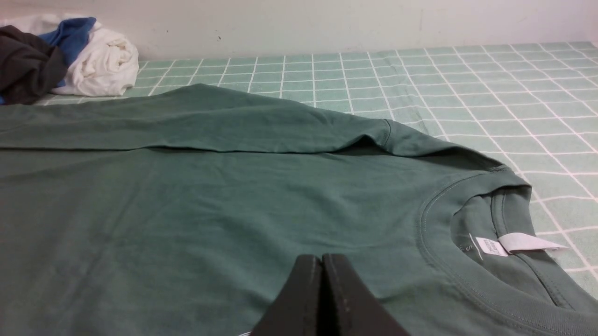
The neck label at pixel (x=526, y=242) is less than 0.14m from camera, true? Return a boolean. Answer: false
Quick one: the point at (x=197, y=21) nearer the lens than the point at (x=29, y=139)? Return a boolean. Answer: false
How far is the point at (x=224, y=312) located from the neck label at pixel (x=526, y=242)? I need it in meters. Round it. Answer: 0.23m
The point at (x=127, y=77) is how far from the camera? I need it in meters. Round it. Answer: 0.66m
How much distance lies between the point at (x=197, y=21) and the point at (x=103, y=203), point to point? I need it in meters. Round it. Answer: 0.43m
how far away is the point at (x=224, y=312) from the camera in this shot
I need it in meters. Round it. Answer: 0.30m
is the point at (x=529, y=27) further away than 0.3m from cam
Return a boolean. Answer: true
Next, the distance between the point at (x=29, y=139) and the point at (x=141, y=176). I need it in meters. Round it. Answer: 0.18m
